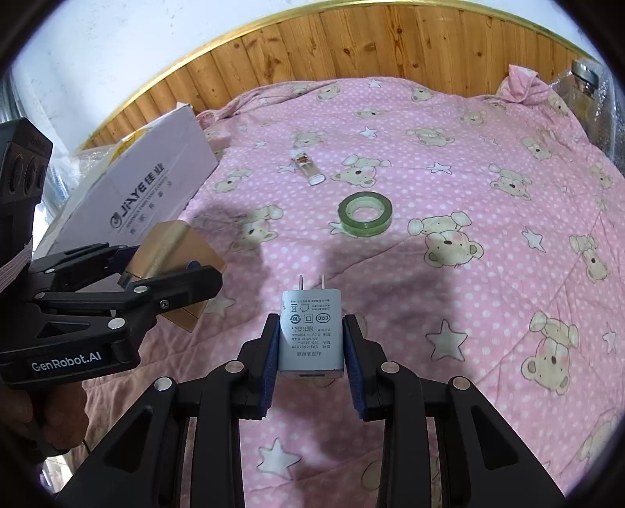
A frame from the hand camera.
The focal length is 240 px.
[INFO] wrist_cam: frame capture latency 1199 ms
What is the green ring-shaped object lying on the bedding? A roll of green tape
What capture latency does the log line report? The log line reports a frame capture latency of 1199 ms.
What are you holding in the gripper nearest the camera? A white plug adapter
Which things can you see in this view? Two black grippers, a white charger, a green tape roll, a brown block, a white box, a small clear-and-white item, a hand, pink bedding and a wooden headboard
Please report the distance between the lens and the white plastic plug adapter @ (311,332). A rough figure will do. approximately 107 mm
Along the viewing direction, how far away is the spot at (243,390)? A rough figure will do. approximately 71 mm
